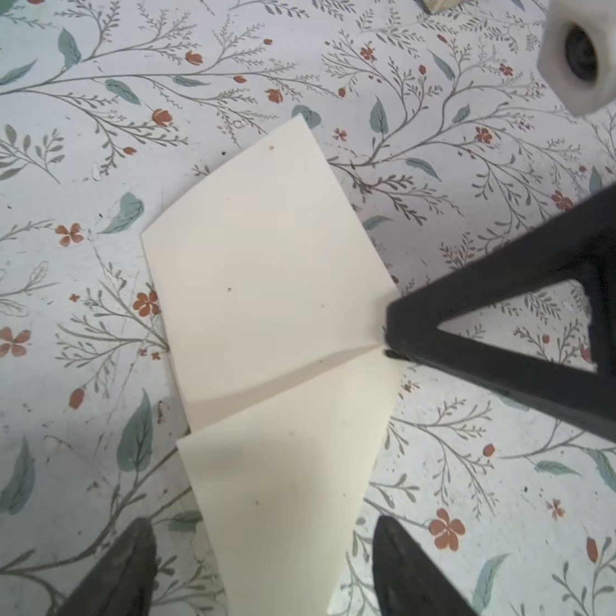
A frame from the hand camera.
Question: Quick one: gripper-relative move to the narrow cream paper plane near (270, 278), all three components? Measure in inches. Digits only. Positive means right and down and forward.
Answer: (0.2, -1.4, 3.4)

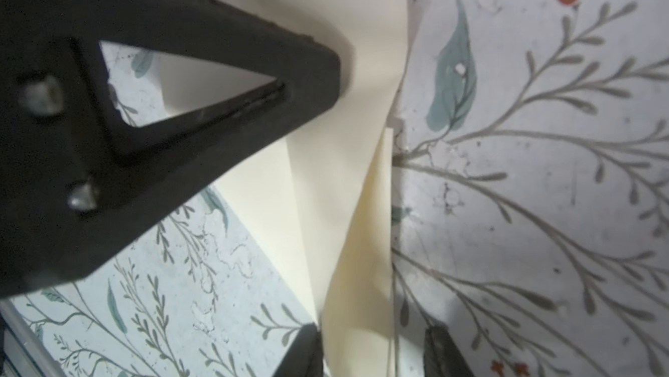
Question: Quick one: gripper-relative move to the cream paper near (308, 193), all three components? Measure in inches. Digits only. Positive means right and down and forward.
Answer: (-0.8, -0.9, 1.4)

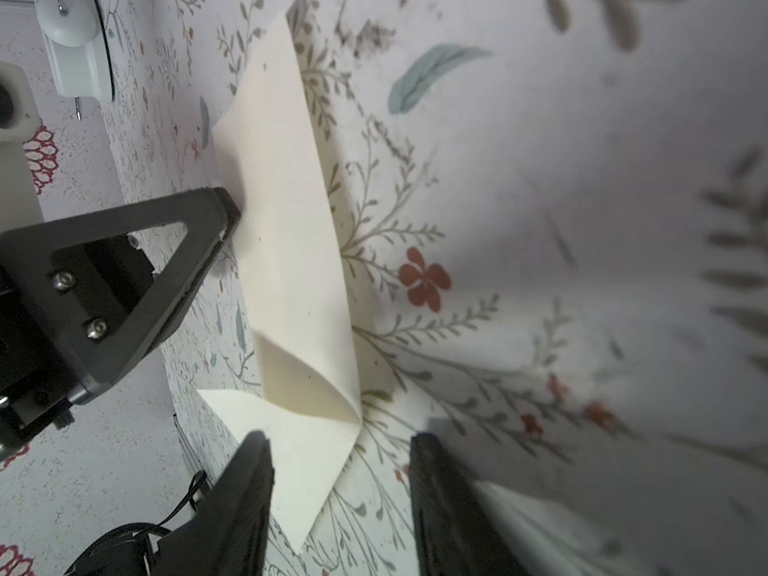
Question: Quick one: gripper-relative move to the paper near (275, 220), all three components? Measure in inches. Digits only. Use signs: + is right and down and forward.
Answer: (-0.9, -1.2, 2.6)

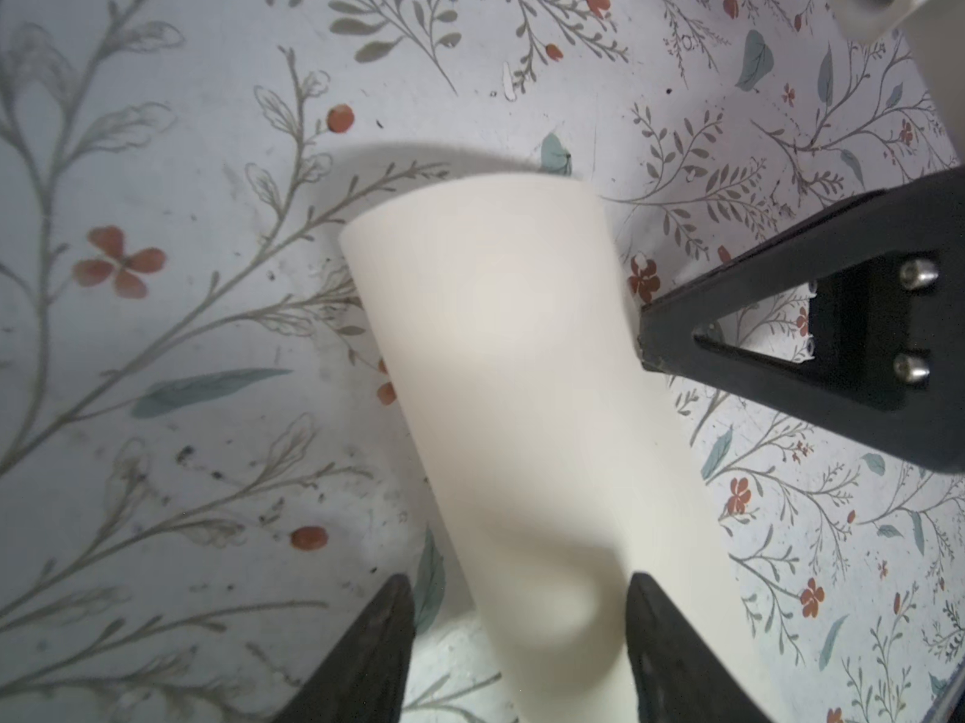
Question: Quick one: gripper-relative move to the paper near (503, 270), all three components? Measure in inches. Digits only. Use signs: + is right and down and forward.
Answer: (-0.1, -2.3, 1.8)

